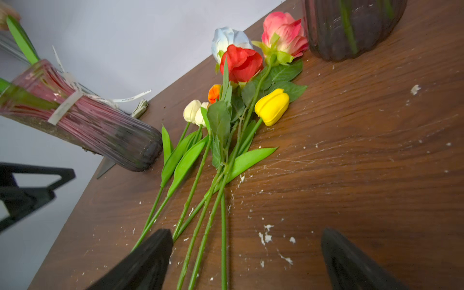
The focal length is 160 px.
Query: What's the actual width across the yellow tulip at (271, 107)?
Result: Approximately 4.3 centimetres.
